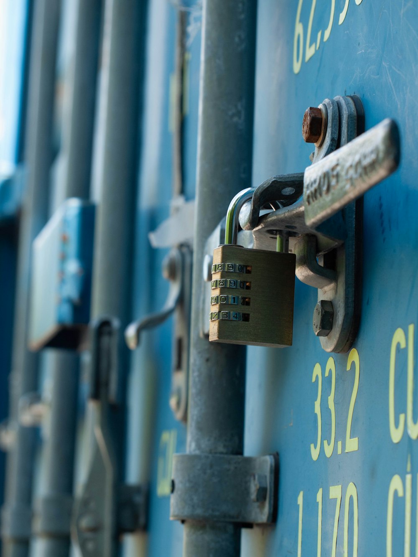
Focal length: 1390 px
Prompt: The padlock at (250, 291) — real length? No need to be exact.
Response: 86 millimetres

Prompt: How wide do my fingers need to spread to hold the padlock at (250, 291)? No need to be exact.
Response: 47 millimetres

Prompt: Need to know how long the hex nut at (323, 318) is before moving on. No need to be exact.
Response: 20 millimetres

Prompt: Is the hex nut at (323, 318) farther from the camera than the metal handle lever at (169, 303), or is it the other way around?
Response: The metal handle lever

